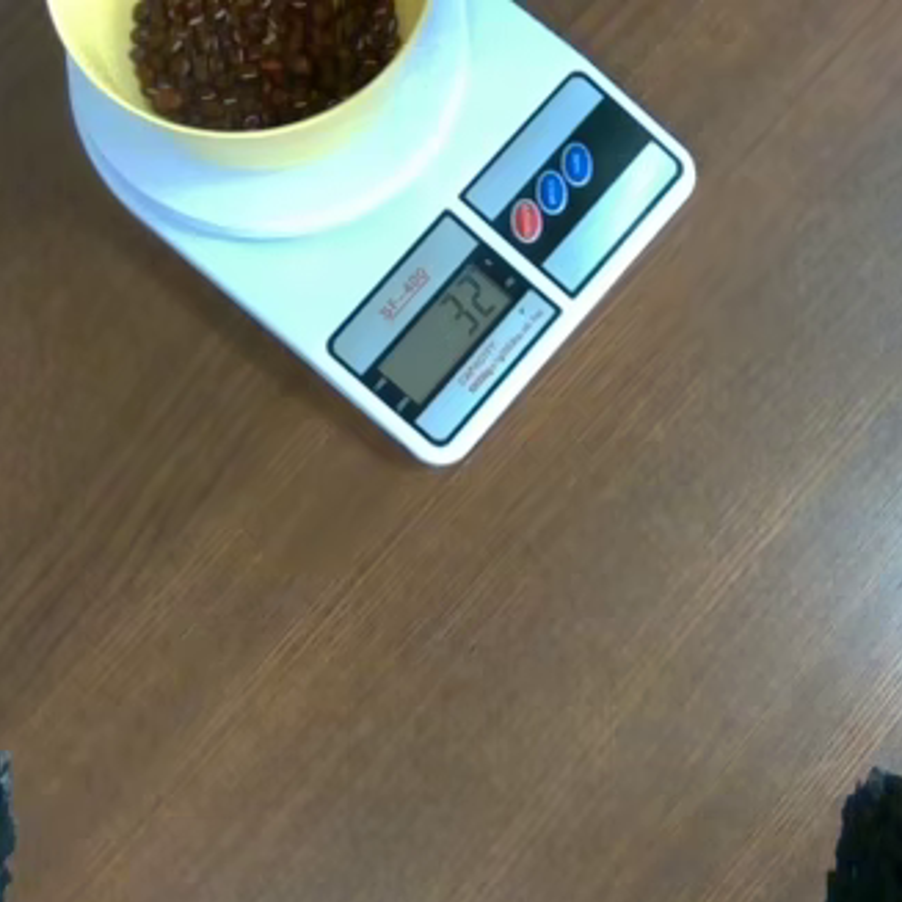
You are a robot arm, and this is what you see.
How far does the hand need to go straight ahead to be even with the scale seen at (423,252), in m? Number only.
0.254
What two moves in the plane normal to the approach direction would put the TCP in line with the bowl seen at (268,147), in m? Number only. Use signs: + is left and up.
0.051, 0.048
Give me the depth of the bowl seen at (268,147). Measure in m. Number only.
0.271
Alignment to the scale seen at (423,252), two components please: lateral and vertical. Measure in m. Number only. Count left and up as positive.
0.005, 0.010
